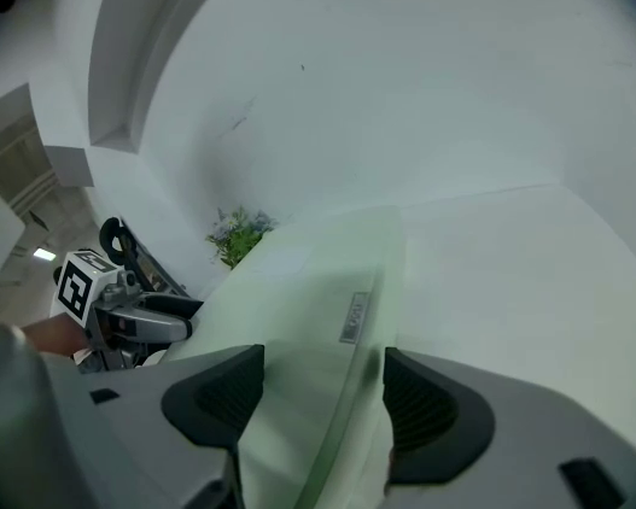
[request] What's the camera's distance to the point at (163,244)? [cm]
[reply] About 62.8 cm.
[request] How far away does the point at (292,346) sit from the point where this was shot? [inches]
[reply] About 3.9 in.
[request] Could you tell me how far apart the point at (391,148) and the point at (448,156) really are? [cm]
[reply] About 8.7 cm.
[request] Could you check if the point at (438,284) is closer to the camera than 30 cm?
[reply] Yes.
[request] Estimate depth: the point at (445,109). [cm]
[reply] About 17.8 cm.
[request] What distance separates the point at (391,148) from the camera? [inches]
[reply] About 9.8 in.
